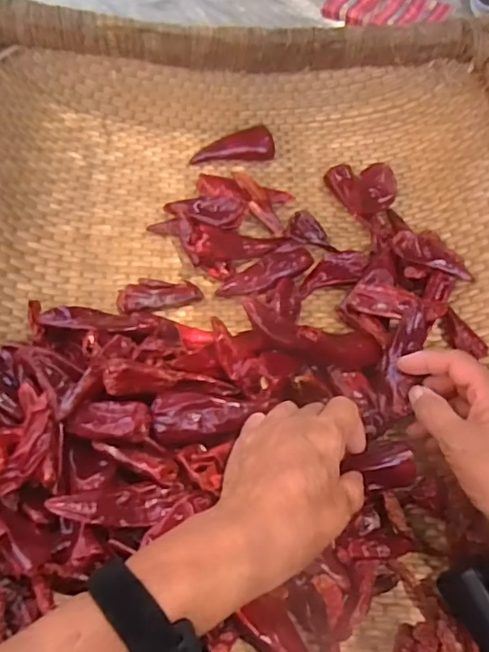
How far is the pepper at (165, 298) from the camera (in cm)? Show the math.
Edges: (116, 300), (202, 293)
Real size ≈ 8.0 cm
Size in the image = √((202 - 116)² + (300 - 293)²) = 86 px
Focal length ≈ 550 px
Distance from the camera = focal length × real size / size in the image = 550 × 8.0 / 86 = 51.2 cm
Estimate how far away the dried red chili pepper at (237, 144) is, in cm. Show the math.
Edges: (190, 158), (275, 154)
Real size ≈ 9.2 cm
Size in the image = √((275 - 190)² + (158 - 154)²) = 85 px
Distance from the camera = focal length × real size / size in the image = 550 × 9.2 / 85 = 59.5 cm
